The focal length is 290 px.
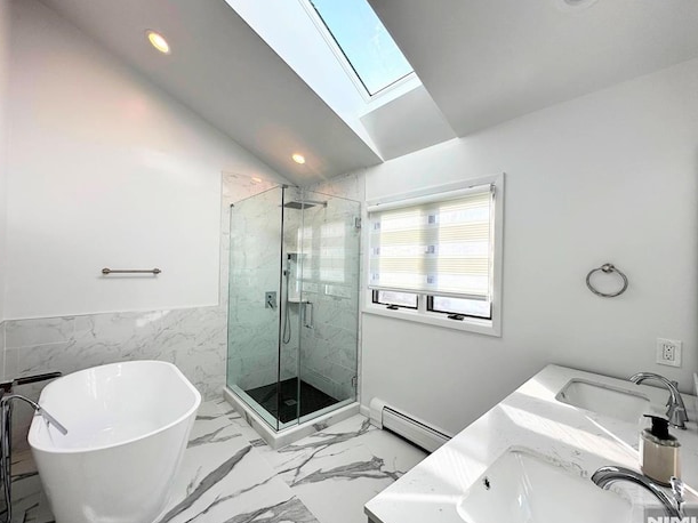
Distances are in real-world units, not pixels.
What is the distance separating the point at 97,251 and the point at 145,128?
1.16 meters

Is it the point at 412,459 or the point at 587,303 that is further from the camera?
the point at 412,459

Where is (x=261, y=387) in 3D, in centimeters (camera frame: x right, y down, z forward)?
(-88, 127, 291)

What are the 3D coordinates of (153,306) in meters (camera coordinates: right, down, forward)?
(-1.79, 0.42, 2.67)

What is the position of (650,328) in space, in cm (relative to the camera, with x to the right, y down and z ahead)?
(142, 32, 136)

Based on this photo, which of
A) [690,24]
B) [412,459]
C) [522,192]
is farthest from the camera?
[412,459]

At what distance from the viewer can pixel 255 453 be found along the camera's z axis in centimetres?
214

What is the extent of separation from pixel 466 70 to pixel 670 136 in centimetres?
99

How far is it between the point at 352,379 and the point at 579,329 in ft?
6.25

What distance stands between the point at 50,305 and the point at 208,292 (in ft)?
3.70

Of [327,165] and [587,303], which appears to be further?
[327,165]

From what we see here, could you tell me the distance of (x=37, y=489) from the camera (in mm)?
1789

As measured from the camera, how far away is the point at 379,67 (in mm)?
2215

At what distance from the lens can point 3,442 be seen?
1.52 metres

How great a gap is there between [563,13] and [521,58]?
0.24 m

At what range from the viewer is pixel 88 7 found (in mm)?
2142

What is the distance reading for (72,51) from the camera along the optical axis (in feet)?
7.76

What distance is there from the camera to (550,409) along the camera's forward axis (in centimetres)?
114

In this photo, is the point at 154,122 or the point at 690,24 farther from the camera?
the point at 154,122

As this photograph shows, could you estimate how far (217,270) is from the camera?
10.0 ft

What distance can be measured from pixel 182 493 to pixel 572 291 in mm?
2558

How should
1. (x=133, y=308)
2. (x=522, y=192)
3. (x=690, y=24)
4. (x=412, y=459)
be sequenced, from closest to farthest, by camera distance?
(x=690, y=24) < (x=522, y=192) < (x=412, y=459) < (x=133, y=308)

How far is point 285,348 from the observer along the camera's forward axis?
2.75 meters
